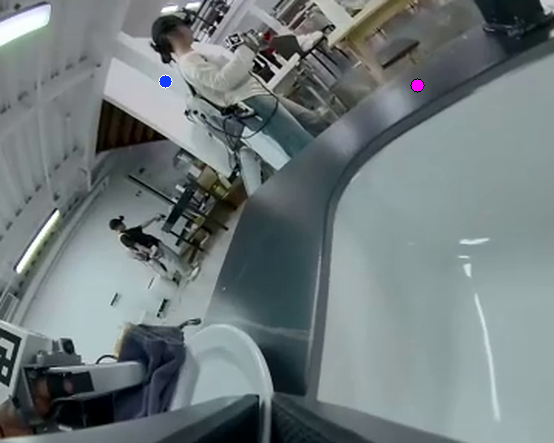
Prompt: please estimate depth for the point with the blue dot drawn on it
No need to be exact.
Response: 2.5 metres.

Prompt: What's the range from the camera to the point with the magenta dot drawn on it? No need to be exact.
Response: About 0.2 metres.

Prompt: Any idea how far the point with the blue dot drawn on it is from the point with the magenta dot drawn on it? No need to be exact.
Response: approx 3.1 metres

